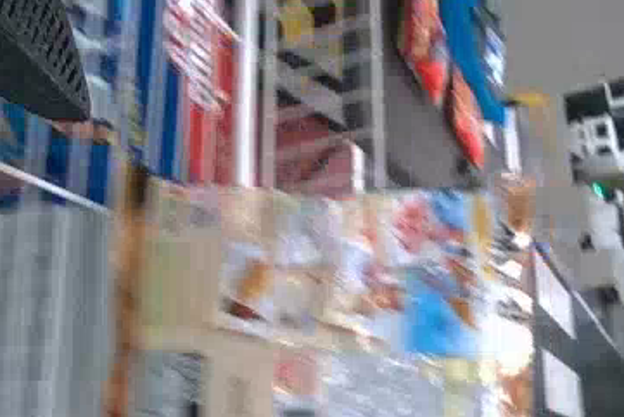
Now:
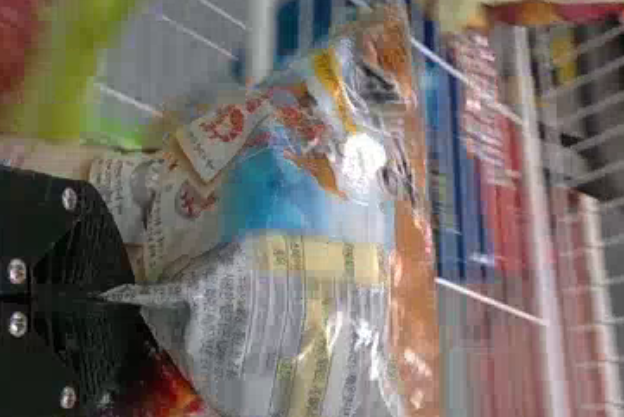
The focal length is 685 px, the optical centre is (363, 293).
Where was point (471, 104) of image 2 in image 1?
[178, 4]
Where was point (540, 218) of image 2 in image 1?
[249, 153]
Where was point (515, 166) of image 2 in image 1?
[227, 89]
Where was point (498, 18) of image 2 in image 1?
out of view
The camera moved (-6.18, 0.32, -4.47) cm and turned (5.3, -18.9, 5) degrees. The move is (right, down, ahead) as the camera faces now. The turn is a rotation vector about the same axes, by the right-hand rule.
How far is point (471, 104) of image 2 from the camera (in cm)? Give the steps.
In image 1: (178, 4)
Lens distortion: small
Corrected for the turn = (178, 4) rotated by (-5.3, 18.9, -5) degrees = (390, 92)
Shift in x = 390 − 471 = -81 px
Pixels from centre = 390 − 363 = 27 px
Depth = (focal length × move right − pixels from centre × move ahead) ÷ shift = (685 × (-6.18) − 27 × (-4.47)) ÷ (-81) = (-4233.3 − (-120.69)) ÷ (-81) = -4112.61 ÷ (-81) = 50.8 cm
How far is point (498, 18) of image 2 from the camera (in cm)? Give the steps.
In image 1: out of view, so can't triangulate
Estimated depth ≈ 49.0 cm
